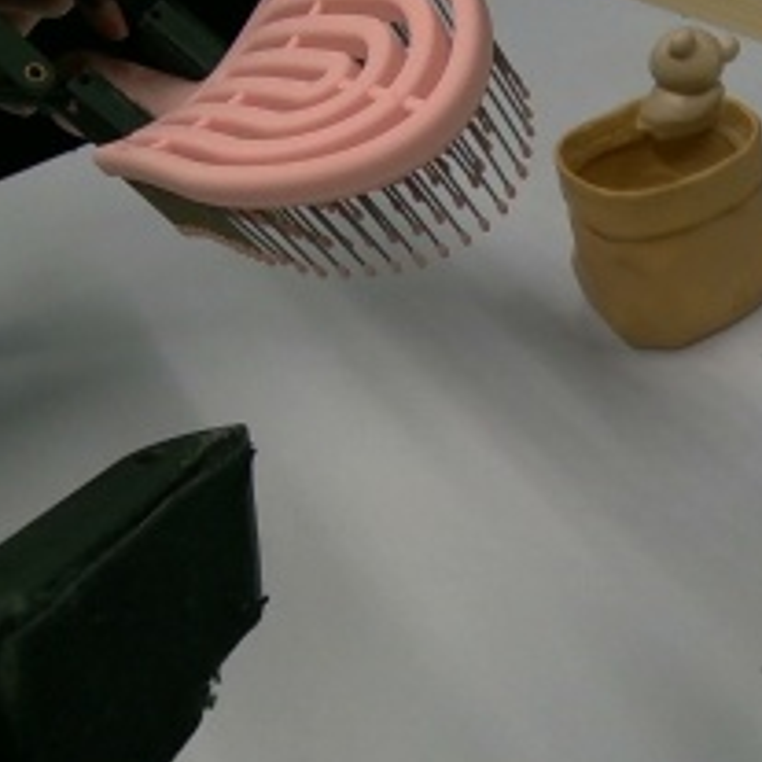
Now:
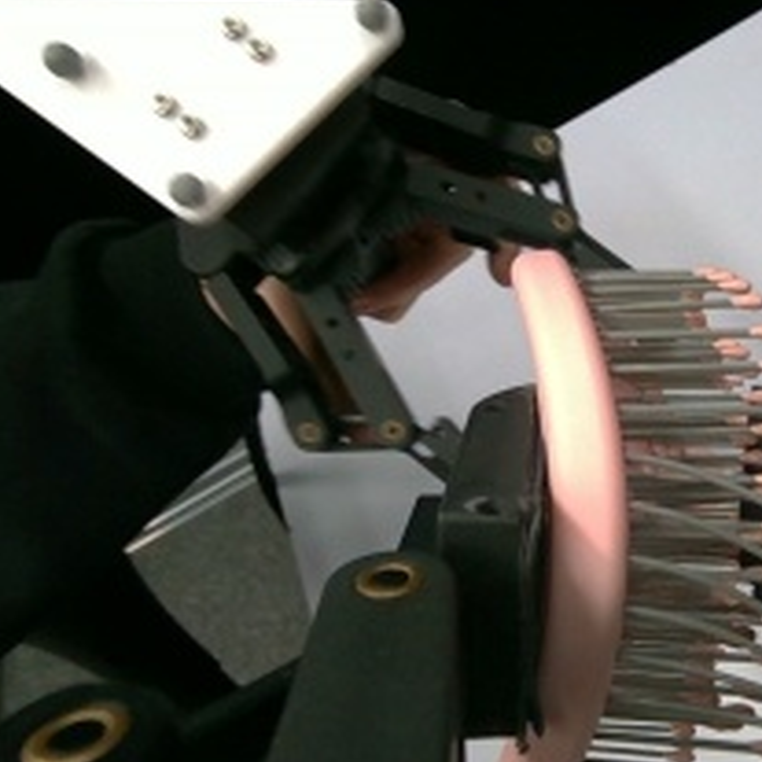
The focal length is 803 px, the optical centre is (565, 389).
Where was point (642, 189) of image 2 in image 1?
hidden
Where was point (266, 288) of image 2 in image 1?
out of view
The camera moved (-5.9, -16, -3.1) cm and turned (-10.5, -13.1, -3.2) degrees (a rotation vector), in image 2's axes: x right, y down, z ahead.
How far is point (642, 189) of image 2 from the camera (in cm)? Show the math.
In image 1: hidden, so can't triangulate
Depth by eye ~ 53.2 cm
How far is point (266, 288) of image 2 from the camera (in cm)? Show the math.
In image 1: out of view, so can't triangulate
Depth by eye ~ 22.5 cm
